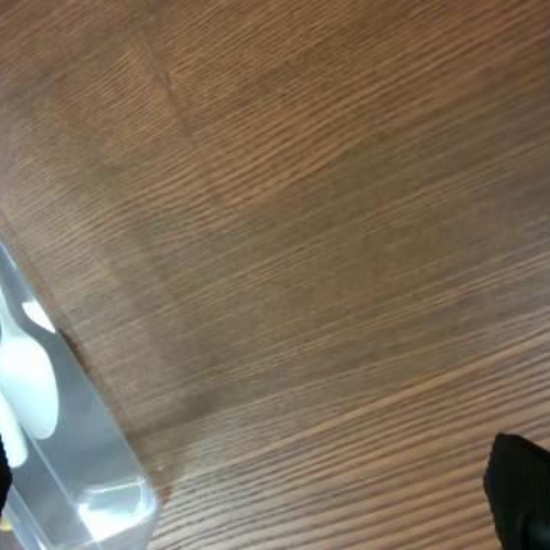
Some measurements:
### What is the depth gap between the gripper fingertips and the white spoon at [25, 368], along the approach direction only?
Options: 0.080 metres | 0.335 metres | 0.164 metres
0.164 metres

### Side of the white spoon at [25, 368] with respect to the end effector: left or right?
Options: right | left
left

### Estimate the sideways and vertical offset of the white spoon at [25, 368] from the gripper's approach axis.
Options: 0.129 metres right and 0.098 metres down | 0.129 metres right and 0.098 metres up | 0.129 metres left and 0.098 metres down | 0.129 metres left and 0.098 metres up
0.129 metres left and 0.098 metres down

